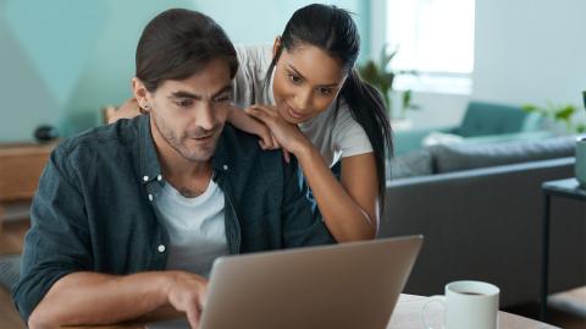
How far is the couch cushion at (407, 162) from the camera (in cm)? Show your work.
Edge pixels: (387, 166), (432, 161)
Physical span ≈ 16.9 cm
Span in the image = √((432 − 387)² + (166 − 161)²) = 45 px
Focal length ≈ 890 px
Distance from the camera = focal length × physical span ÷ span in the image = 890 × 16.9 ÷ 45 = 334.2 cm
